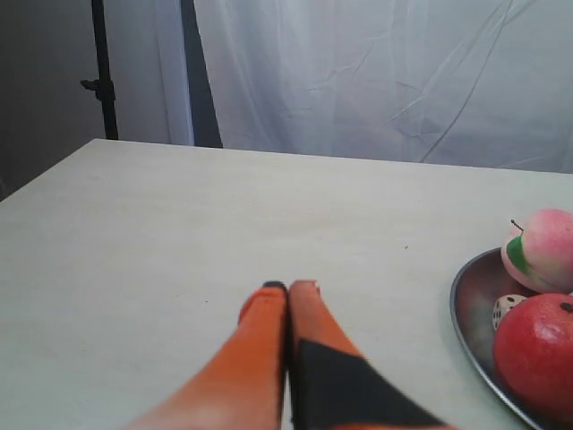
Tell me how far it is between the surface at (559, 288) and the surface at (88, 148). Give it in inches. Leave out the unit.
25.8
Depth difference? the surface at (477, 235) vs. the surface at (215, 279). Give it in inches. Leave out the unit.
3.1
Measure the surface at (215, 279) to the surface at (477, 235), straight line. Give it in inches. Leave out the unit.
11.8
Need depth of the surface at (444, 256) from the camera. Give it in inches. Leave out the unit.
18.3
